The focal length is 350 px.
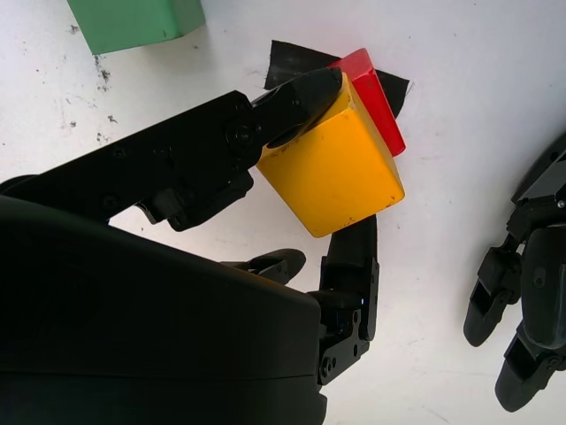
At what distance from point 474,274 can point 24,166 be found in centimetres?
38.2

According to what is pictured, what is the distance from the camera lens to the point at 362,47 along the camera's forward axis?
0.665 ft

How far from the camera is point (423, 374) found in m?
0.392

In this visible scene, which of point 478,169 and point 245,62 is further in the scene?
point 478,169

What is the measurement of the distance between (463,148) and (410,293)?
0.145m

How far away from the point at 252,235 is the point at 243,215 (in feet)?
0.068

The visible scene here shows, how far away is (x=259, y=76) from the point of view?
0.217 metres

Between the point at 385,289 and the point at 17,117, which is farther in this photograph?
the point at 385,289

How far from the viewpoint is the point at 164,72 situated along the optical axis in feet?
0.722

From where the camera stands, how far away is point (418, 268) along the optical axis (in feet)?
0.989

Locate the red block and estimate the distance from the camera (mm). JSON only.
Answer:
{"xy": [376, 84], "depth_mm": 167}

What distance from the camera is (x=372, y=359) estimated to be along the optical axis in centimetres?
38.3

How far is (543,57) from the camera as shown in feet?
0.655

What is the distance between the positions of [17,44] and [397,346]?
40.7 cm

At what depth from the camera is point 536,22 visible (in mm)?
189

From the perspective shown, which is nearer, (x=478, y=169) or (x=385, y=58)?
(x=385, y=58)

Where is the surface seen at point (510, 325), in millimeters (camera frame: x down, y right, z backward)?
(110, 215, -337)

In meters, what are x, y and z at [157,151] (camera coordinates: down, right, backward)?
(-0.014, -0.030, -0.078)
